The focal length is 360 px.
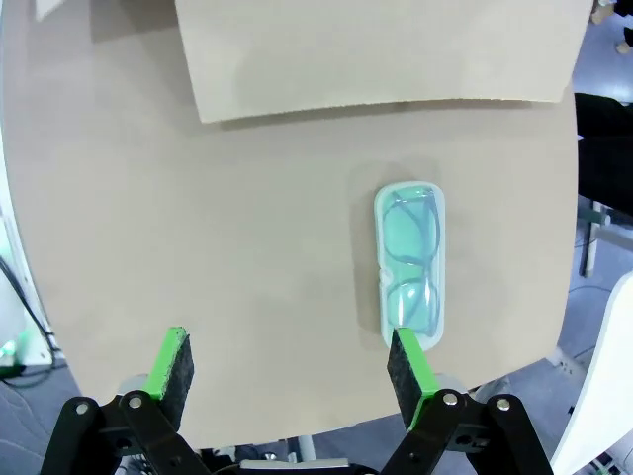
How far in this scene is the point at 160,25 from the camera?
0.23 metres

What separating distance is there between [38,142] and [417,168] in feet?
1.13

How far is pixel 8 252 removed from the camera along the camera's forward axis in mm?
379

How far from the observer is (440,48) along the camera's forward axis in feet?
0.75

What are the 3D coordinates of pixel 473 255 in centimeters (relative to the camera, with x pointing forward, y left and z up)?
(34.0, -15.9, -1.2)

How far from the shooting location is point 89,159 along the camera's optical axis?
0.25 metres

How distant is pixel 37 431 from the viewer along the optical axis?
118.5cm

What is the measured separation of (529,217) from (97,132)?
429 millimetres

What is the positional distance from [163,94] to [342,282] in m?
0.22

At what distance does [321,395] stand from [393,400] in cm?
8.6

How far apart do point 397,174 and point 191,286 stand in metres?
0.20

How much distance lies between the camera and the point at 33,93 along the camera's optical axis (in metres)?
0.22

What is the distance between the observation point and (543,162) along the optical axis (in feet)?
1.07

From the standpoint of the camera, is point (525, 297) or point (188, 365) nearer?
point (188, 365)

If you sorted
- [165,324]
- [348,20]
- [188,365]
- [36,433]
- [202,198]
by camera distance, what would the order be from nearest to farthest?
1. [188,365]
2. [348,20]
3. [202,198]
4. [165,324]
5. [36,433]

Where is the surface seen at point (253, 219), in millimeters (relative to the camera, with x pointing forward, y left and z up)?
(292, 52, 21)

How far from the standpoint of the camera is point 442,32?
216 mm

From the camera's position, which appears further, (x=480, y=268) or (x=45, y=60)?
(x=480, y=268)

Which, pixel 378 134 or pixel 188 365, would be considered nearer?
pixel 188 365

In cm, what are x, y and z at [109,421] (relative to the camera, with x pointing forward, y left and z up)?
(8.1, 6.0, -5.1)

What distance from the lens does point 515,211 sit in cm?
33.6

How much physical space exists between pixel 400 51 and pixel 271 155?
0.13 m

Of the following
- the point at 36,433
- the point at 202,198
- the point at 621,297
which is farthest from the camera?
the point at 36,433
